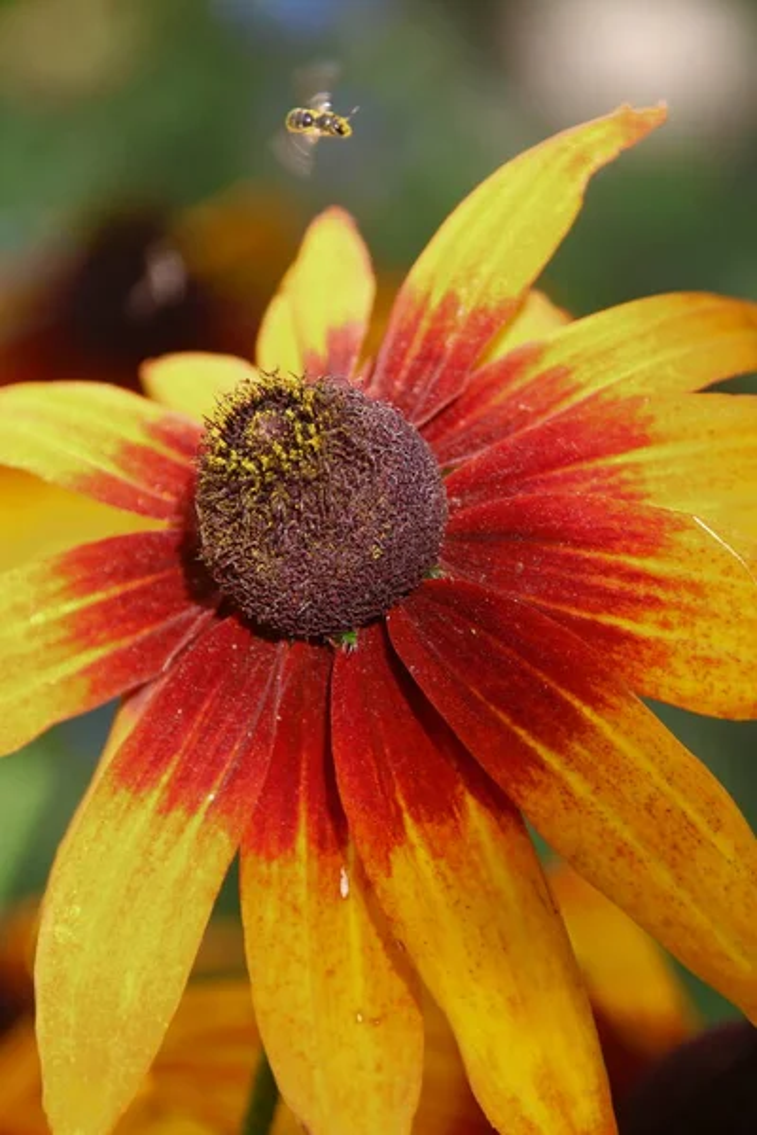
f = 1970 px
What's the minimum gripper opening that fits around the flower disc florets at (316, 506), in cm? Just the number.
1.9

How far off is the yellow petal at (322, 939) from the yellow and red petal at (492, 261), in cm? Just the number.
5.6

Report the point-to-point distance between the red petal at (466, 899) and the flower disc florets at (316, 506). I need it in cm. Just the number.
3.0

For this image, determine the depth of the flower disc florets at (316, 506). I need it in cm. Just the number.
14.0

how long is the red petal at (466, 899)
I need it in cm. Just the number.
3.6

